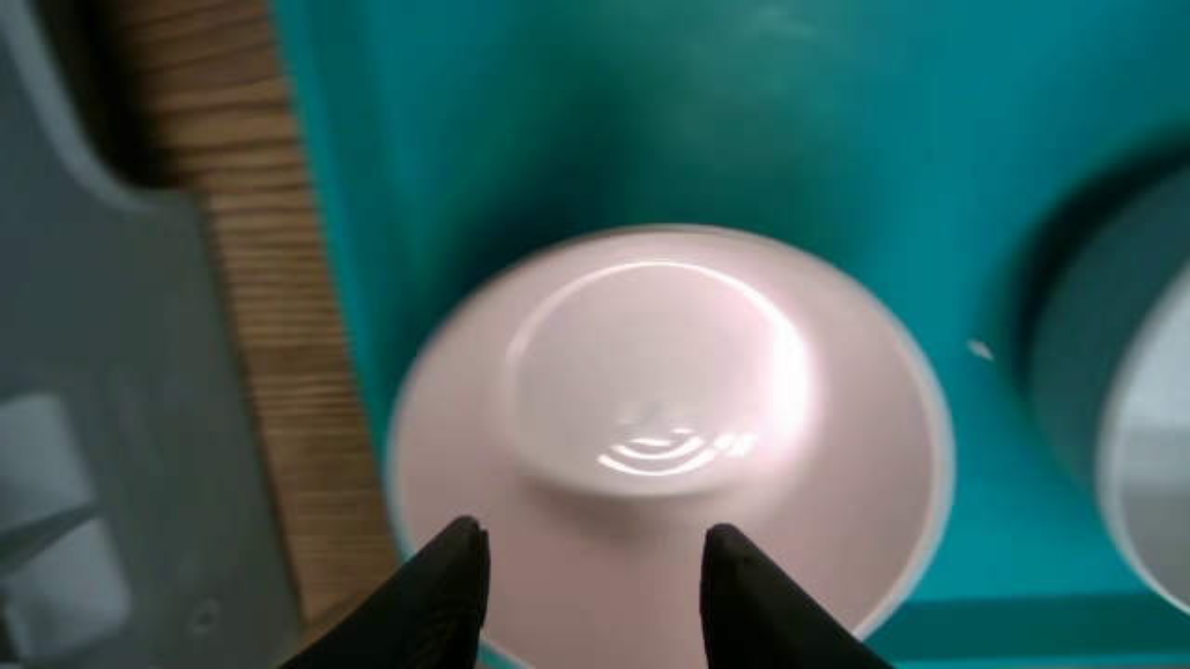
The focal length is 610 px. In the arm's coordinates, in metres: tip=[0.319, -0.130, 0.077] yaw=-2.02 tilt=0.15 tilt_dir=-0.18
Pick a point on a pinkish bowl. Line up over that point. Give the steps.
Pinkish bowl: at (661, 428)
Going straight down, the gripper lands at: (605, 375)
Offset right in the picture ≈ 0.016 m
Offset up in the picture ≈ -0.015 m
Picture right, in the arm's axes = (cos(yaw), sin(yaw)) = (cos(-2.02), sin(-2.02)) = (-0.434, -0.901)
Picture up, in the arm's axes = (-sin(yaw), cos(yaw)) = (0.901, -0.434)
Move = offset right * picture right + offset up * picture up = 0.016 * (-0.434, -0.901) + (-0.015) * (0.901, -0.434) = (-0.020, -0.008) m
Goal = tip + move = (0.319, -0.130) + (-0.020, -0.008) = (0.299, -0.138) m
Length of the move = sqrt((-0.020)^2 + (-0.008)^2) = 0.022 m
Lined up before the move (within 0.02 m)? 0.022 >= 0.02, so no
